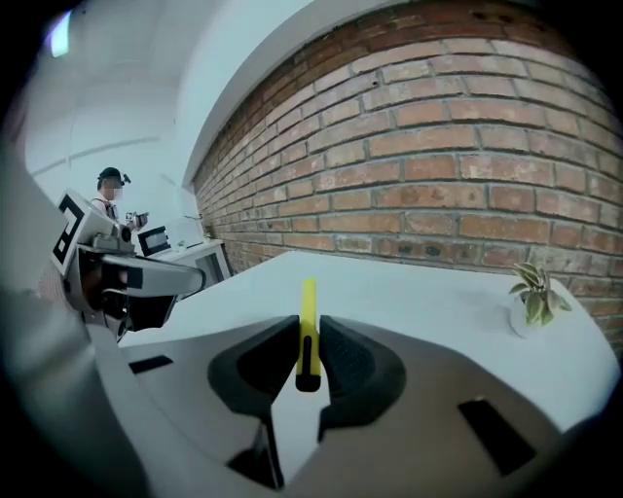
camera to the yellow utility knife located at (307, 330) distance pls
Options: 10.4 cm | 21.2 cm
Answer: 10.4 cm
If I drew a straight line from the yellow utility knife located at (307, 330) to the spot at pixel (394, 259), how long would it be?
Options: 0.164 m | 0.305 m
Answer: 0.305 m
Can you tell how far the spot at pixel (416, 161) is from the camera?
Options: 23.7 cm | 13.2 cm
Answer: 23.7 cm
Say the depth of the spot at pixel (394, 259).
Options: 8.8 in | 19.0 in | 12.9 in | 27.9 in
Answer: 12.9 in
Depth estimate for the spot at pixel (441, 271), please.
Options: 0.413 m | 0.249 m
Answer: 0.249 m
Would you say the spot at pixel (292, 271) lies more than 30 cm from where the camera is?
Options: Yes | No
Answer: Yes
